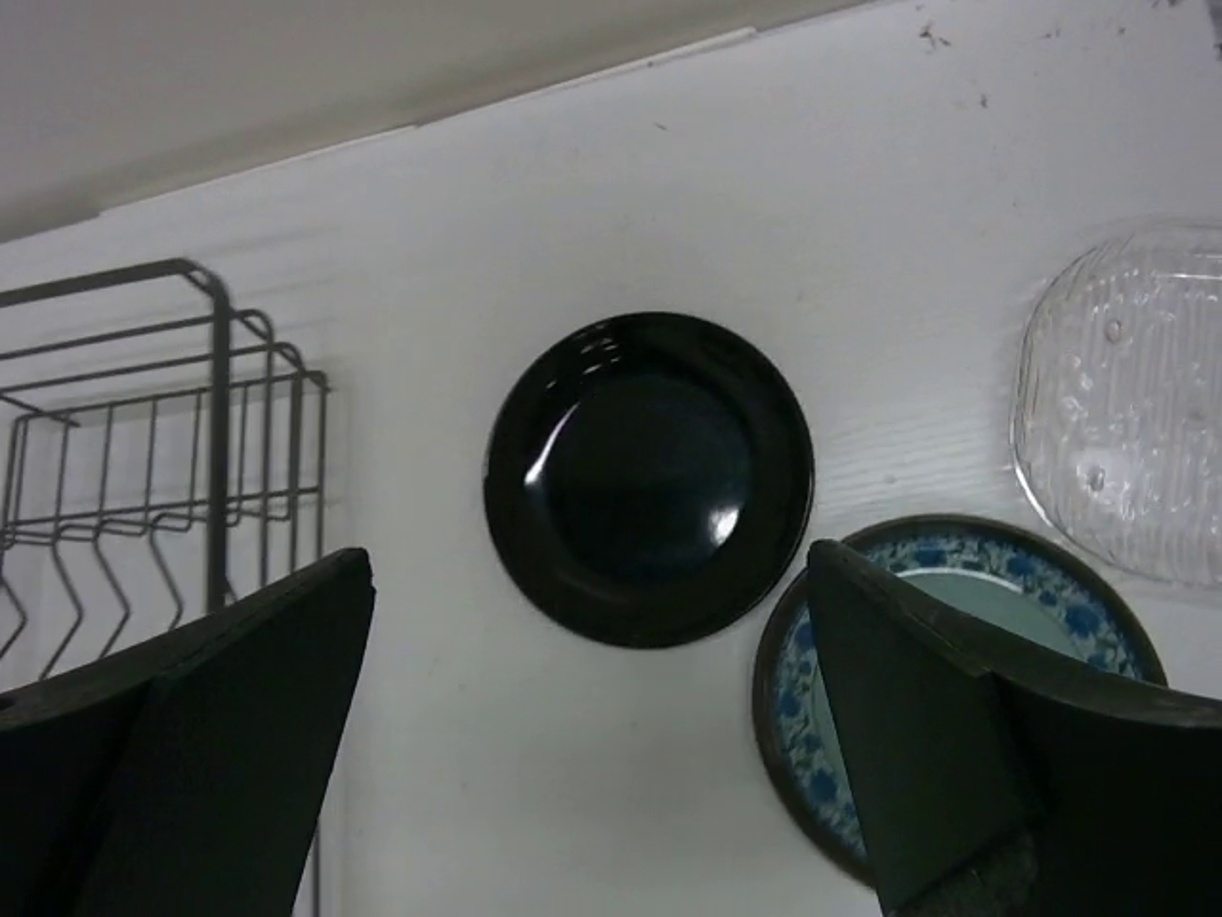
measured depth of the black plate at [652, 472]: 14 in
measured depth of the dish rack: 17 in
measured depth of the grey-teal patterned plate at [986, 568]: 12 in
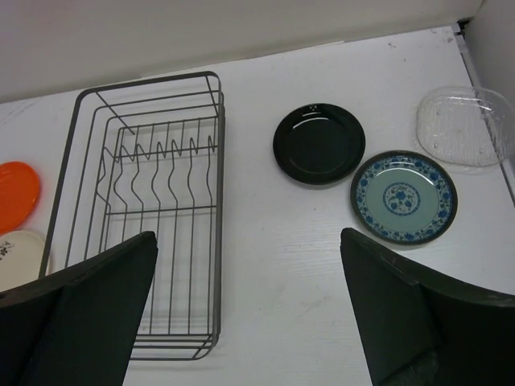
measured depth of the black plate at [319, 140]: 21 in
measured depth of the grey-teal patterned plate at [403, 193]: 19 in
measured depth of the orange plate at [18, 177]: 25 in
